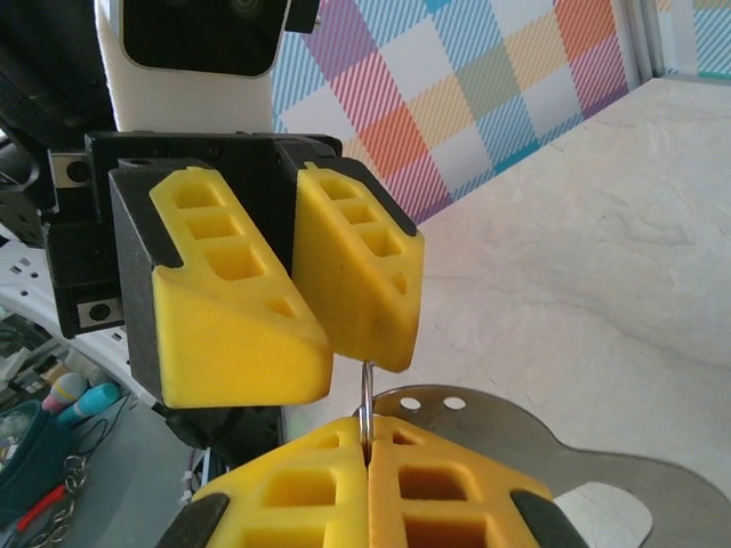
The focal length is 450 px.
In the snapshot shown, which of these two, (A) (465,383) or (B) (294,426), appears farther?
(B) (294,426)

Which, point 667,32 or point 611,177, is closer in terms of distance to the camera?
point 611,177

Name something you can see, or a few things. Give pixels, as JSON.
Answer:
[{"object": "keyring", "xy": [367, 413]}]

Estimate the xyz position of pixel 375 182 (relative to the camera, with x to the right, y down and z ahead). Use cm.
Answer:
(0.5, -2.9, 14.1)

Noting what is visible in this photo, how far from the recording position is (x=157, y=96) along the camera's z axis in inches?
5.09

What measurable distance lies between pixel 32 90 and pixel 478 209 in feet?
1.923

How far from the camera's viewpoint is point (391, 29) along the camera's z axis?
2.080 ft

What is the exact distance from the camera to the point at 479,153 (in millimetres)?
753

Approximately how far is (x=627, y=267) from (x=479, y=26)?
1.400 ft

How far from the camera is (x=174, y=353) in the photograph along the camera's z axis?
0.291 ft

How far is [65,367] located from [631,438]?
0.949m

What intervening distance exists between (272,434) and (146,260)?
46.9 centimetres

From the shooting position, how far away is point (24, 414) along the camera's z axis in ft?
2.370

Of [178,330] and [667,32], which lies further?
[667,32]

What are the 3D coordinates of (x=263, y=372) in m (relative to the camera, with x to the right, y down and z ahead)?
(-0.019, 0.019, 0.088)

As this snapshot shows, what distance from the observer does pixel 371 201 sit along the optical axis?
13.1cm

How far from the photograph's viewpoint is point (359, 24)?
62.2cm

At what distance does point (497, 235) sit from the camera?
1.961 ft
